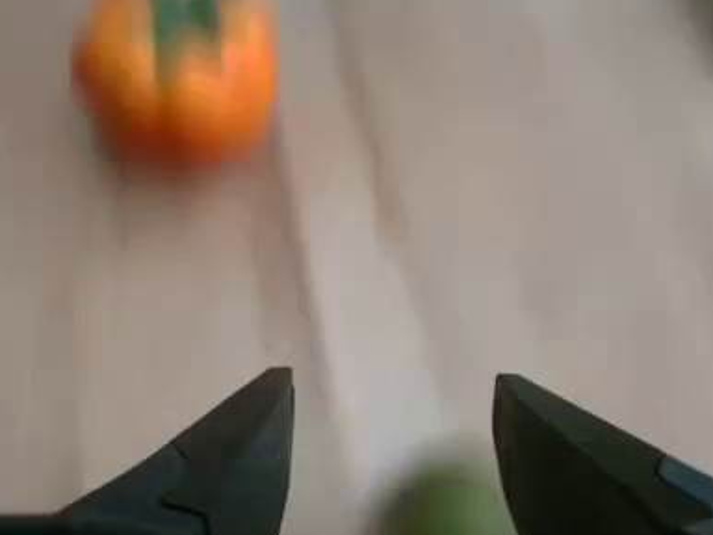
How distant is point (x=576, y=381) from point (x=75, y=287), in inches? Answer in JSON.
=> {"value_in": 8}
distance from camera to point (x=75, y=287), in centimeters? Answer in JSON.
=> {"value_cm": 23}
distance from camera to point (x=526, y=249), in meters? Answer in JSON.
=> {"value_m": 0.29}
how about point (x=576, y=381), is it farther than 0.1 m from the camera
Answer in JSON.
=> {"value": true}
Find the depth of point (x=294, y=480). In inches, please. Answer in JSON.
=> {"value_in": 9}
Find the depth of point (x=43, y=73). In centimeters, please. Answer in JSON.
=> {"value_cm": 28}
